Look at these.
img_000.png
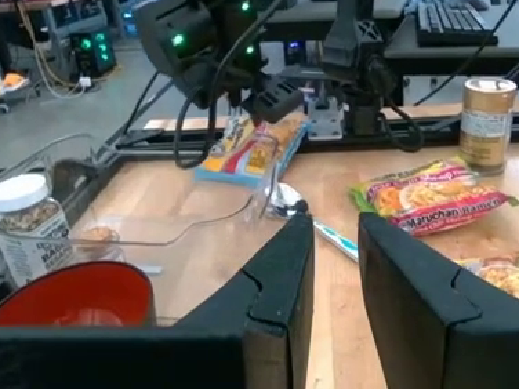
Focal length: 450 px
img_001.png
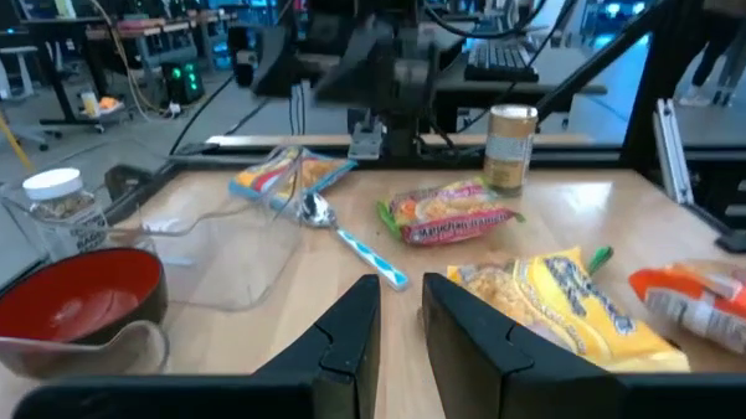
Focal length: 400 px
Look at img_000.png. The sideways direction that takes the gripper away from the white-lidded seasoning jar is right.
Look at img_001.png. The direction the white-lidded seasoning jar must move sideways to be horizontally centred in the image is right.
